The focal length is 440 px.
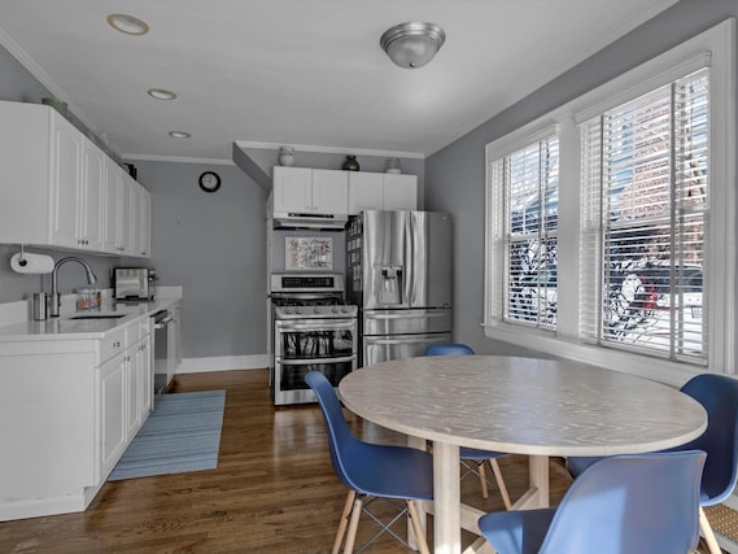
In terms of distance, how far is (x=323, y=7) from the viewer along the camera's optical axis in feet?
7.23

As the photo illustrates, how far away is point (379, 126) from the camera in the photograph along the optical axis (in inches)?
158

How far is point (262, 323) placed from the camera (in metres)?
5.47

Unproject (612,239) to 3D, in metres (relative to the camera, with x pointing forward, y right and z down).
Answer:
(2.57, 1.41, -0.22)

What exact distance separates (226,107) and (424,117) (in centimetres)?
165

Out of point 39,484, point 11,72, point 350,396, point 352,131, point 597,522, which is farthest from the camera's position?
point 352,131

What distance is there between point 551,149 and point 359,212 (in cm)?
199

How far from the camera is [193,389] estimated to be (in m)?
4.49

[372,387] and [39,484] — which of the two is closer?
[372,387]

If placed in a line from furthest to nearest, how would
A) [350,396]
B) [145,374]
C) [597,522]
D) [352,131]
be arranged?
[352,131]
[145,374]
[350,396]
[597,522]

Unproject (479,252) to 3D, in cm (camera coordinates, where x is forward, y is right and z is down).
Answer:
(393, 98, -22)

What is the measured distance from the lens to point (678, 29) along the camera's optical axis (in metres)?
2.13

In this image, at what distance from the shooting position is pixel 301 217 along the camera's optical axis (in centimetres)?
441

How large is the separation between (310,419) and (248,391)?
1082mm

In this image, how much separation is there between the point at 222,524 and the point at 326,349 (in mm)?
2127

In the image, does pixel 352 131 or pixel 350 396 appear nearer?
pixel 350 396

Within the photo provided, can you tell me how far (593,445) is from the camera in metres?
1.12

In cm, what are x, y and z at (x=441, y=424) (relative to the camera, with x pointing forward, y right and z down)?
(126, 21, 42)

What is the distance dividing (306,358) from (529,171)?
2.48 metres

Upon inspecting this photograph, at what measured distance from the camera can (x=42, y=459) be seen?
84.3 inches

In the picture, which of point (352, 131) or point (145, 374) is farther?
point (352, 131)

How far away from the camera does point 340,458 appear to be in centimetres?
157

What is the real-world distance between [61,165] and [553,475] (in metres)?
3.50
